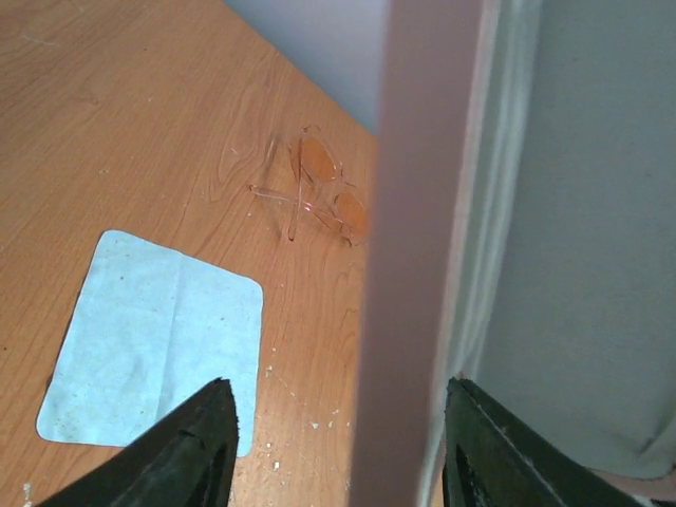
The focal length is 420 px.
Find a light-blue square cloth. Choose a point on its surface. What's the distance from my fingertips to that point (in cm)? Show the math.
Where the fingertips would meet: pixel (340, 406), depth ≈ 9.5 cm
Light-blue square cloth: pixel (165, 322), depth ≈ 29.0 cm
Forward = object depth − fingertip depth = 29.0 − 9.5 = 19.5 cm
Right of the fingertips ≈ -12.1 cm
Down from the fingertips ≈ 1.3 cm
Total distance = √(forward² + right² + down²) = √(19.5² + (-12.1)² + 1.3²) = 23.0 cm
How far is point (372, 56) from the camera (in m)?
0.61
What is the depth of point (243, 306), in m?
0.34
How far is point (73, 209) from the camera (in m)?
0.28
